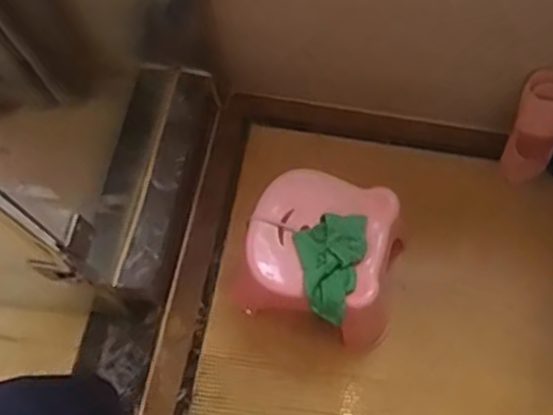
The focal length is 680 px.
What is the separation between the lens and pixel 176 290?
143.9cm

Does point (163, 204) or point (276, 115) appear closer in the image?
point (163, 204)

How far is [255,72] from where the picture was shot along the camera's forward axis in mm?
1498

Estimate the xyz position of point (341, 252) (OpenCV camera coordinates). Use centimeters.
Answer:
(11.6, 7.9, 118.7)

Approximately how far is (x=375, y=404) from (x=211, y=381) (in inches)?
12.76

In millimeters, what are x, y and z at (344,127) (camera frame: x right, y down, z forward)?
(159, -186, 1560)

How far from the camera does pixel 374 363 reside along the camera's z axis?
1367mm

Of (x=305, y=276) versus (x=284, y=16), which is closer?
(x=305, y=276)

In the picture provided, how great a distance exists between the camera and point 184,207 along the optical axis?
1.382 meters

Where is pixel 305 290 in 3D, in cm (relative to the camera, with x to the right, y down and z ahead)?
(5.3, 14.3, 118.0)

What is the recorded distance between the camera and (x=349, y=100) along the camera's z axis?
1.552 metres

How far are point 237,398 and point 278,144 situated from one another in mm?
560

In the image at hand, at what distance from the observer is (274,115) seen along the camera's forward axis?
61.39 inches

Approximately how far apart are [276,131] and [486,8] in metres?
0.542

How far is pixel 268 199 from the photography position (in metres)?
1.275

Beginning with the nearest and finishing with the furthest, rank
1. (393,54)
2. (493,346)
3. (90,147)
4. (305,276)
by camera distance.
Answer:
1. (305,276)
2. (493,346)
3. (393,54)
4. (90,147)

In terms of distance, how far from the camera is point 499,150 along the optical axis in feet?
4.873

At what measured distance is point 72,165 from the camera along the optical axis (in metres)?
1.634

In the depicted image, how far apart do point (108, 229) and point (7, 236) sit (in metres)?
0.282

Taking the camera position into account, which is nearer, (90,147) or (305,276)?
(305,276)

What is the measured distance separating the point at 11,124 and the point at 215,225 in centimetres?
52.2

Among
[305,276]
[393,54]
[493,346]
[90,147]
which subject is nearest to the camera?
[305,276]

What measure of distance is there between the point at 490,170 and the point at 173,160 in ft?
2.228
